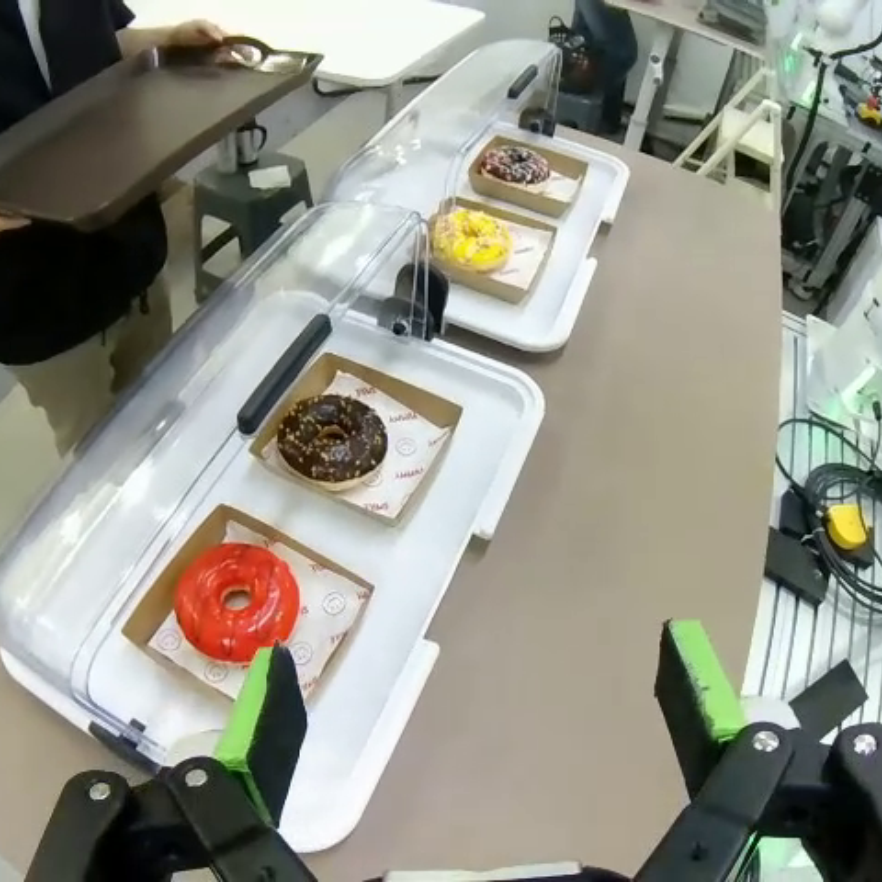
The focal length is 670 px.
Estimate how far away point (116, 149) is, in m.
0.55
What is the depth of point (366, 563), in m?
0.51
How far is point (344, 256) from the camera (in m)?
0.48
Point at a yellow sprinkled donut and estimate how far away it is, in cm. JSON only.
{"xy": [471, 239], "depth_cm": 72.0}
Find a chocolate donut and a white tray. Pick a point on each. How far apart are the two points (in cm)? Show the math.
Chocolate donut: pixel (333, 440), depth ≈ 55.0 cm
White tray: pixel (361, 706), depth ≈ 44.7 cm
Gap across the image ≈ 19.2 cm
Depth gap = 55.0 − 44.7 = 10.3 cm
Straight-line distance = √(gap across the image² + depth gap²) = √(19.2² + 10.3²) = 21.8 cm
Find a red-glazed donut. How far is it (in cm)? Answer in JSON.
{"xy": [226, 633], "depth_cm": 44.2}
